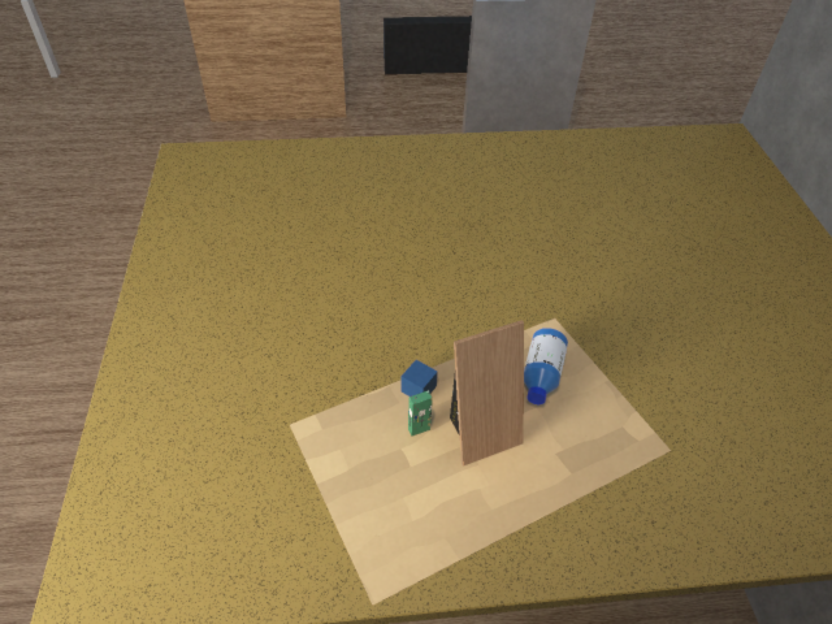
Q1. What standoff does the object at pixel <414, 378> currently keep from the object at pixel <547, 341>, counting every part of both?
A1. approx. 14.1cm

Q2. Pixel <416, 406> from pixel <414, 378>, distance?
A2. approx. 8.8cm

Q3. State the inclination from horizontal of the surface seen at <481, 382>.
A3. approx. 74°

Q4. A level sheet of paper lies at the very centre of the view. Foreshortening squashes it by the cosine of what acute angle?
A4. approx. 43°

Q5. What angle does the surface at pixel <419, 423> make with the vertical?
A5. approx. 0°

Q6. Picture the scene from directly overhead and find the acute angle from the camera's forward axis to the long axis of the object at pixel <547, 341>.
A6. approx. 16°

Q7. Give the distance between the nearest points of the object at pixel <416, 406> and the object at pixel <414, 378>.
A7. approx. 3.7cm

